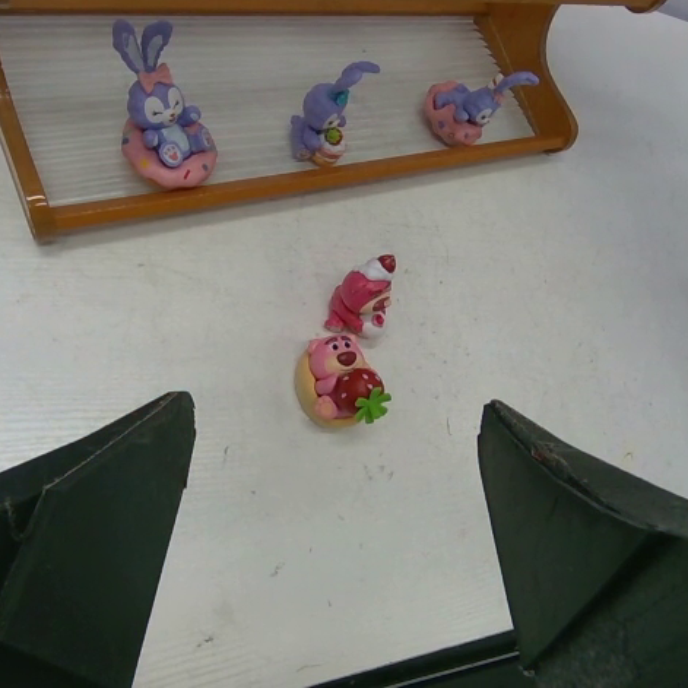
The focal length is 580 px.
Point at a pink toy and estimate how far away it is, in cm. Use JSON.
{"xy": [361, 300], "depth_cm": 38.1}
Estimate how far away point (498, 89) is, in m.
0.482
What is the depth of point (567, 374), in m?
0.491
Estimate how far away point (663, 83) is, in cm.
72.8
